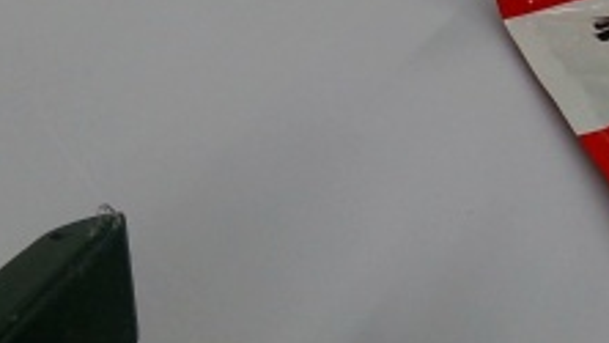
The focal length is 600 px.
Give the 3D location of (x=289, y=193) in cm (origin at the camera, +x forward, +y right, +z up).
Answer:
(18.8, -0.5, -0.7)

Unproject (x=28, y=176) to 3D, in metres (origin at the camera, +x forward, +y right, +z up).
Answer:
(0.210, -0.095, -0.002)

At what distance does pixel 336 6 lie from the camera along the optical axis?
0.791 ft

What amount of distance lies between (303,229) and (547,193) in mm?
73

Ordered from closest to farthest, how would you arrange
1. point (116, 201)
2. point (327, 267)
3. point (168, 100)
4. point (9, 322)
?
point (9, 322) < point (327, 267) < point (116, 201) < point (168, 100)

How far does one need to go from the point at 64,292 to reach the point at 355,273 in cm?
10.3

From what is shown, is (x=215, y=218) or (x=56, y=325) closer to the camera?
(x=56, y=325)

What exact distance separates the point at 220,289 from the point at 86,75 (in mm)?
116

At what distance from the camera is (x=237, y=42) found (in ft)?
0.78

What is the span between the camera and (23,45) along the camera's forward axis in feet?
0.84

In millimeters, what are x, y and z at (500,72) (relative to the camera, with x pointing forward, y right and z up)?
(205, 68, 34)

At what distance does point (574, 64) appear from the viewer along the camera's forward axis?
0.658 feet

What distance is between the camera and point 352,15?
0.776 feet

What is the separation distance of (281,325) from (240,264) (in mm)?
24

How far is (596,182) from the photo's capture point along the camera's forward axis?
0.17 meters

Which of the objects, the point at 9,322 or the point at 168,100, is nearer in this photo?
the point at 9,322

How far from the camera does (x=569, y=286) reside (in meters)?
0.15

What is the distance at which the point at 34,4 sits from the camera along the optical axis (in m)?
0.28

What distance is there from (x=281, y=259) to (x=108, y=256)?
0.09 metres

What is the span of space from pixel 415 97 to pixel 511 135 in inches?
1.39

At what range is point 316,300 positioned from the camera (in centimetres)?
16.4

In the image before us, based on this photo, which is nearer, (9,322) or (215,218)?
(9,322)

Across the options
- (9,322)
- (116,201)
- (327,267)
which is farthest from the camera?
(116,201)
